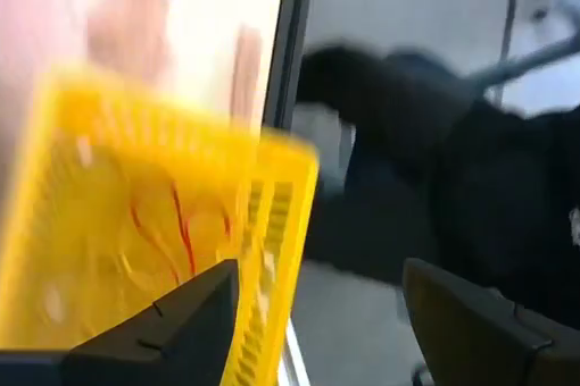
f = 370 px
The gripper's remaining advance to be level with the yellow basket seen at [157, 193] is 8.2 cm.
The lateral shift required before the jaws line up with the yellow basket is 7.8 cm to the left.
